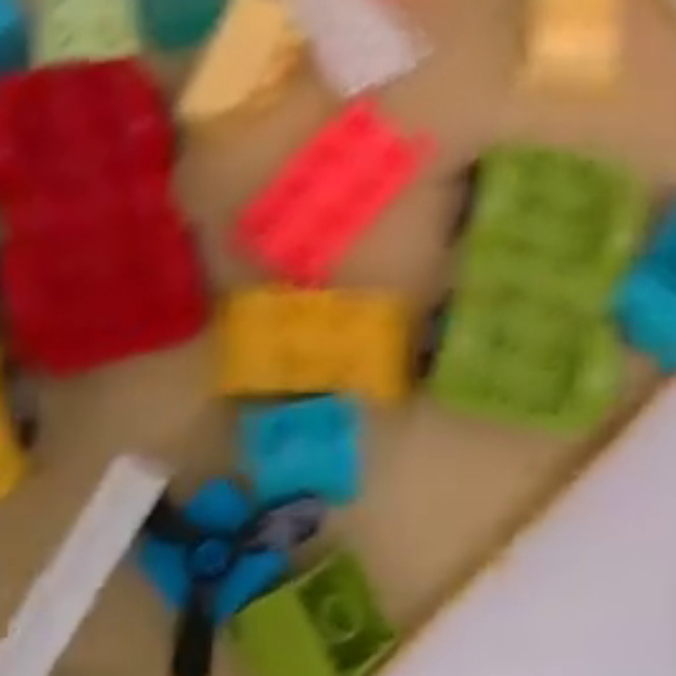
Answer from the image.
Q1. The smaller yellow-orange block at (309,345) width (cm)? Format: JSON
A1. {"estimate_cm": 3.2}

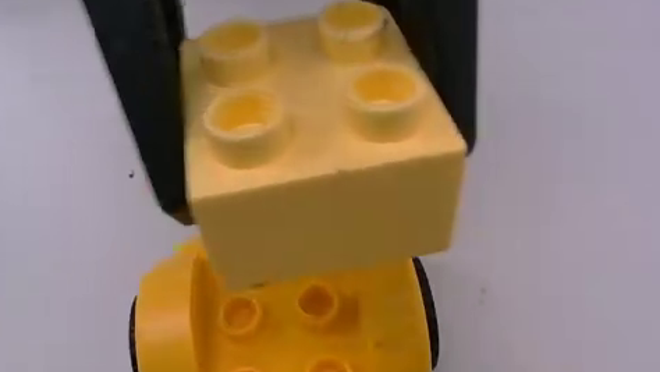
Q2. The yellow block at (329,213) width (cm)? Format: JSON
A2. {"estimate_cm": 3.2}

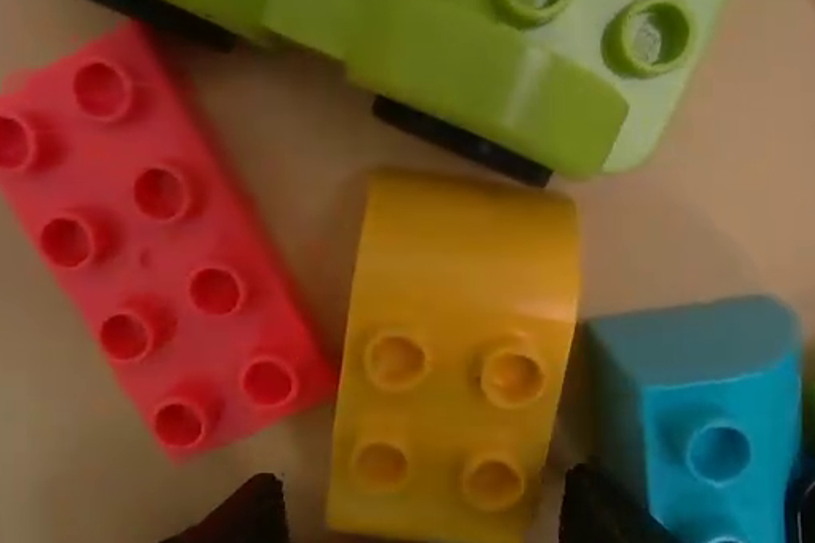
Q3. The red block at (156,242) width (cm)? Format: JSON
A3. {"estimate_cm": 3.2}

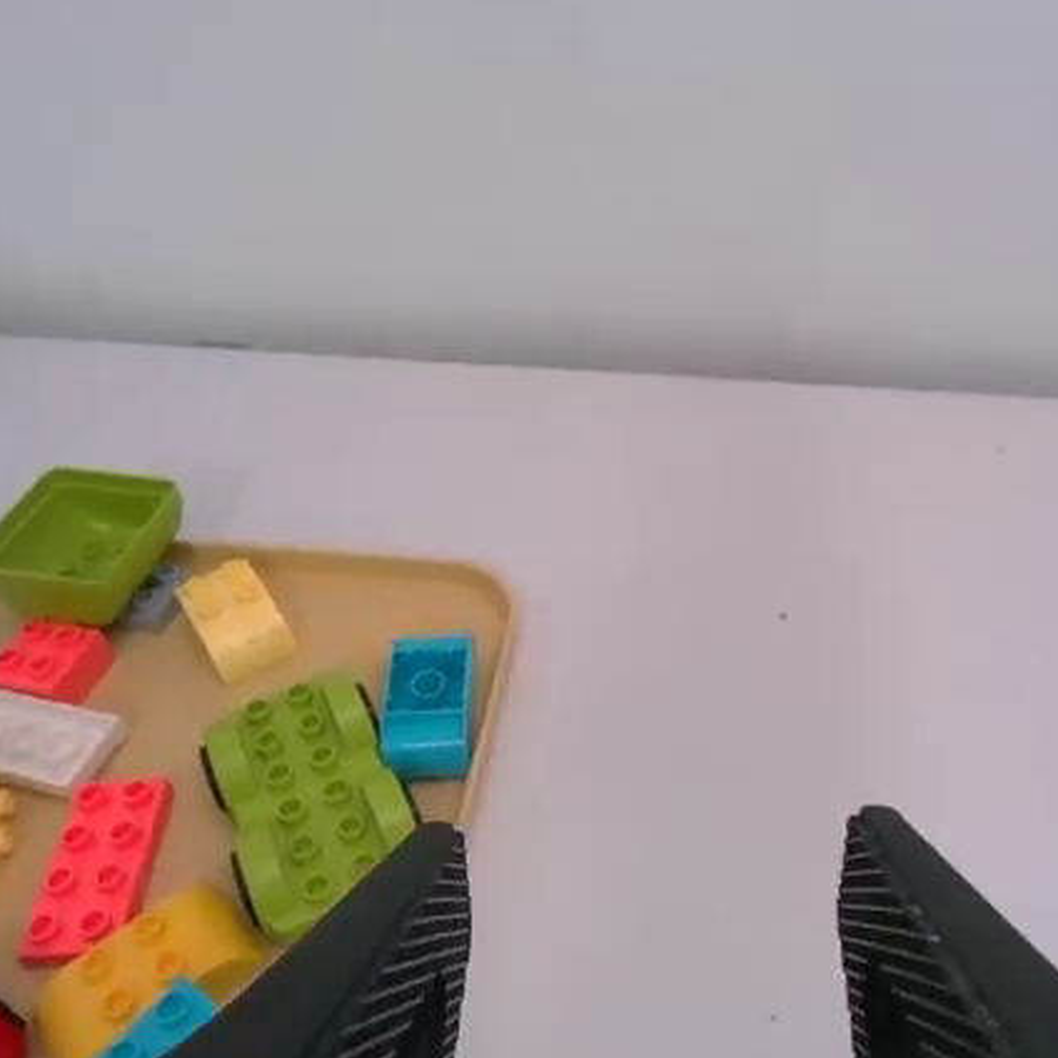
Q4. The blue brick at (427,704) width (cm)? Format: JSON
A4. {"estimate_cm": 3.3}

